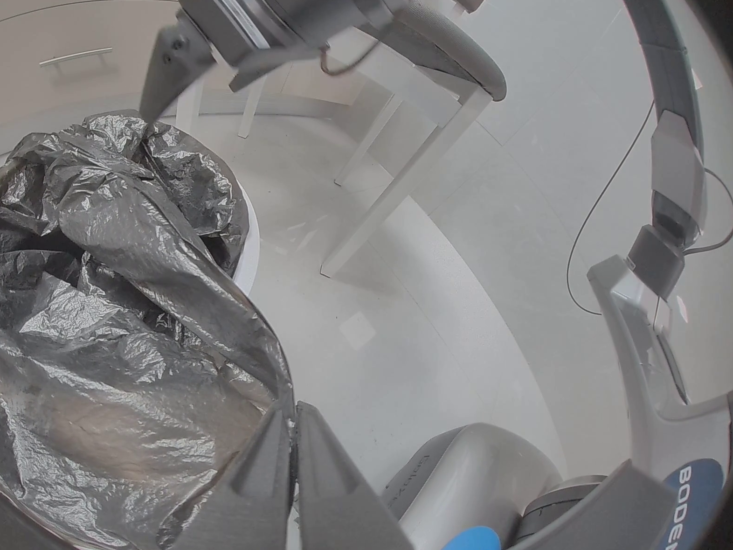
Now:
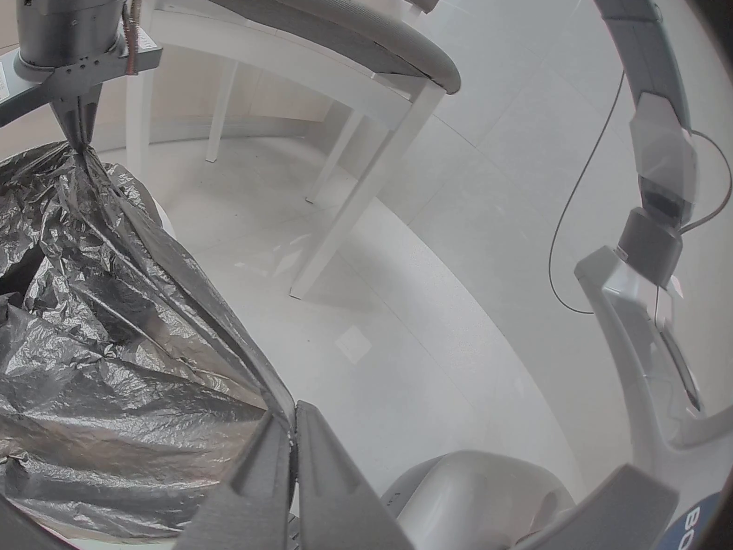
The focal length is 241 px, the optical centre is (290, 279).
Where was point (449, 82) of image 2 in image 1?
[498, 92]
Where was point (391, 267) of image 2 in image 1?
[412, 255]
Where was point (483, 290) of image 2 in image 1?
[496, 286]
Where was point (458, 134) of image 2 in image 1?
[486, 131]
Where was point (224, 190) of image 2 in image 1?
[256, 167]
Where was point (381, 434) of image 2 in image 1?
[396, 411]
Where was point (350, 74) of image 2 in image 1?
[410, 72]
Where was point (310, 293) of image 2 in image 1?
[338, 272]
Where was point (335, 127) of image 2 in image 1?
[364, 112]
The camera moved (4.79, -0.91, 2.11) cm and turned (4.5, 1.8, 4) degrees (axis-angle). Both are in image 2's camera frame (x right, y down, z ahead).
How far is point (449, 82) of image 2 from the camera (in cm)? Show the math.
In image 1: (498, 92)
Lens distortion: too large to triangulate
Estimated depth ≈ 17.1 cm
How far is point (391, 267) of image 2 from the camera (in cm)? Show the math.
In image 1: (412, 255)
Lens distortion: too large to triangulate
Estimated depth ≈ 70.0 cm
